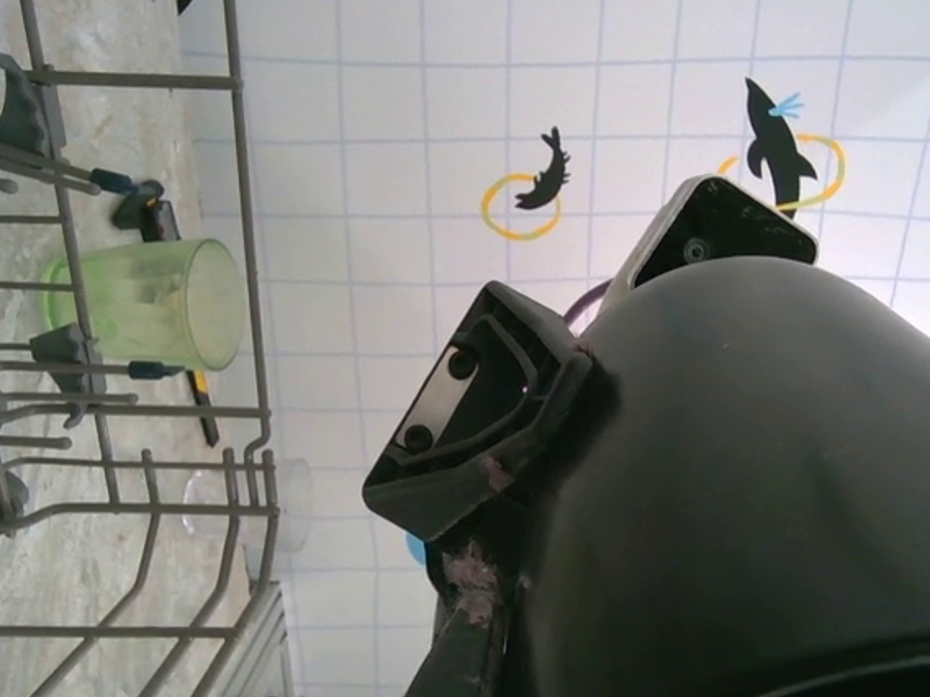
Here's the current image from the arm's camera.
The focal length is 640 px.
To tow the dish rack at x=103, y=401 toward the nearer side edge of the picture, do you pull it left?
Yes
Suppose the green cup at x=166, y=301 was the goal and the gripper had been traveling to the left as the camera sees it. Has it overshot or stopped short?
Stopped short
